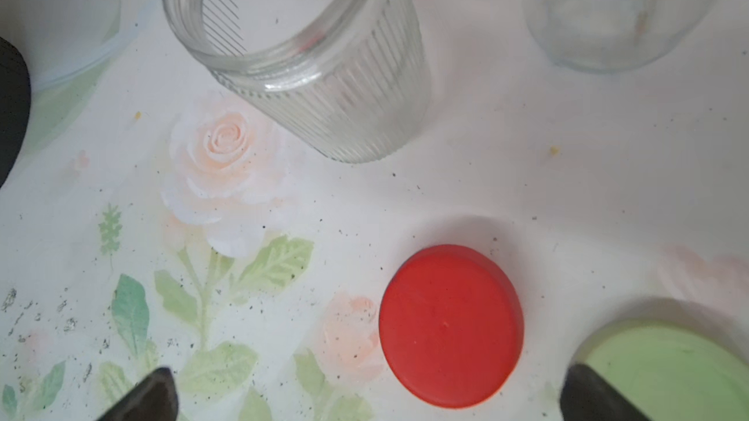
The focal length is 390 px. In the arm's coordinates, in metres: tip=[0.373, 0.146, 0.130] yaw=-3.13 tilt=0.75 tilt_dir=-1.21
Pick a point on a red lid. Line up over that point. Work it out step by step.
Red lid: pixel (453, 326)
Spot straight below the gripper: (434, 323)
Gap right in the picture ≈ 0.009 m
Gap up in the picture ≈ -0.001 m
Picture right, in the arm's axes = (cos(yaw), sin(yaw)) = (cos(-3.13), sin(-3.13)) = (-1.000, -0.012)
Picture up, in the arm's axes = (-sin(yaw), cos(yaw)) = (0.012, -1.000)
Move = gap right · picture right + gap up · picture up = 0.009 · (-1.000, -0.012) + (-0.001) · (0.012, -1.000) = (-0.009, 0.001) m
Goal = tip + move = (0.373, 0.146) + (-0.009, 0.001) = (0.364, 0.147) m
Distance to move = √((-0.009)² + 0.001²) = 0.009 m
Lined up already (within 0.02 m)? 0.009 < 0.02, so yes
